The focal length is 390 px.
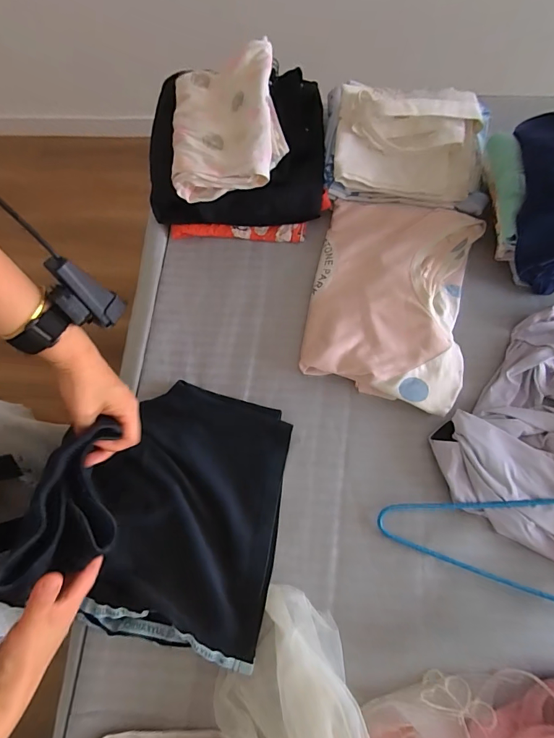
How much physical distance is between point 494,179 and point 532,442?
36.8cm

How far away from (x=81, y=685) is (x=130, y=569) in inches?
5.35

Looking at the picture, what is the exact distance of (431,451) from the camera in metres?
0.499

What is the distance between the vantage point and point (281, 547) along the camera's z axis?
1.542 feet

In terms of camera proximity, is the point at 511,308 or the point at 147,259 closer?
the point at 511,308

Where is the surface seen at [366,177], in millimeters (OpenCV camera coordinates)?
(129, -275, 558)

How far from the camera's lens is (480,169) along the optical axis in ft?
1.994

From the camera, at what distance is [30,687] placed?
0.309 metres

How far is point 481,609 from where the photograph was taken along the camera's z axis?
1.426 ft

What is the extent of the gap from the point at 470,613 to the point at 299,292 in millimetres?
455

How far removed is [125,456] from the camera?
1.632ft

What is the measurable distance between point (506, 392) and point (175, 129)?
60.3 centimetres

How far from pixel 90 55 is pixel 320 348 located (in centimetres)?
74.0

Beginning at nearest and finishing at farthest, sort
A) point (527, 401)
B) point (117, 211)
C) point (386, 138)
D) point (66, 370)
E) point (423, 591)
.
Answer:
point (66, 370)
point (423, 591)
point (527, 401)
point (386, 138)
point (117, 211)

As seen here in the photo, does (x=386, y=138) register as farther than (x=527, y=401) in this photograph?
Yes

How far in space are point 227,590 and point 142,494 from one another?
154 mm

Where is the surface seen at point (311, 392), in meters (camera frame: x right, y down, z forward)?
(0.048, 0.032, 0.533)

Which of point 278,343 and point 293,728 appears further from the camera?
point 278,343

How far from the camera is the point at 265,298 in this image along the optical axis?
1.938 feet

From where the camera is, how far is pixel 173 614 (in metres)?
0.424

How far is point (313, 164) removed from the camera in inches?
22.97

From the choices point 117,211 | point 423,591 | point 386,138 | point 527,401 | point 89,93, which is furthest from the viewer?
point 117,211

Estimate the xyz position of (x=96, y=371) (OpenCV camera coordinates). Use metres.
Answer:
(-0.174, 0.003, 0.375)
